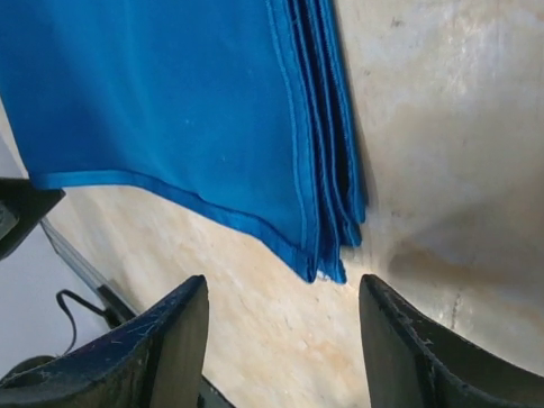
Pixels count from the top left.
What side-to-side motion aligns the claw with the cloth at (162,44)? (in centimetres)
Left 4.4 centimetres
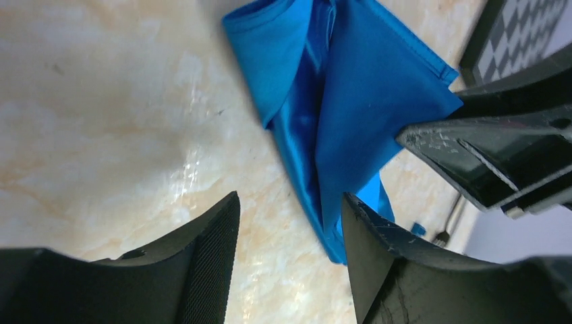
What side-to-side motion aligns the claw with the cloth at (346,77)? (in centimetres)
Right 3.3 centimetres
